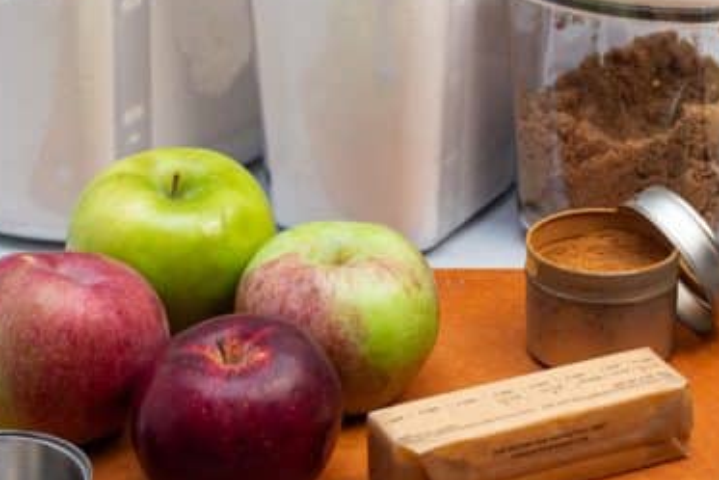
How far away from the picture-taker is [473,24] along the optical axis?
1074 mm

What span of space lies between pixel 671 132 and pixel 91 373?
0.37 metres

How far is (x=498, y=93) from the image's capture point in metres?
1.14

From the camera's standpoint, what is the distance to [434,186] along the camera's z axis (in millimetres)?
1088

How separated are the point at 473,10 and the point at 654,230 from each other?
0.18 metres

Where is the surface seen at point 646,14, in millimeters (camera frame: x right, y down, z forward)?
(158, -124, 994)

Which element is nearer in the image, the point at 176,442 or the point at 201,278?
the point at 176,442

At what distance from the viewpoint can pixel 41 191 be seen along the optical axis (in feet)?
3.60

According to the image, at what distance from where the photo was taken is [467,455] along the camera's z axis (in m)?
0.84

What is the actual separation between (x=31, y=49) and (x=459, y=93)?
248 millimetres

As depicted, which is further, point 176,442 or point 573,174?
point 573,174

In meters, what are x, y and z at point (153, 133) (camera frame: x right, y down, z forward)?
(-0.13, -0.06, 1.12)

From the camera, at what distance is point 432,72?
3.43 feet

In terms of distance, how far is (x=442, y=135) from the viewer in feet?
3.54

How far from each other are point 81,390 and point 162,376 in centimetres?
6

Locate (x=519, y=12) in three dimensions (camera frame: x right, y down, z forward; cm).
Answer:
(9, -13, 107)

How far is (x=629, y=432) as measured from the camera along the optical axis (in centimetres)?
87

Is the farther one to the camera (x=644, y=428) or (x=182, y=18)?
(x=182, y=18)

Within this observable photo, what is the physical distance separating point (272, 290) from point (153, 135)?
9.1 inches

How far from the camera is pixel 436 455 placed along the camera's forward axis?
0.83 meters

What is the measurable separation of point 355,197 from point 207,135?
0.46ft
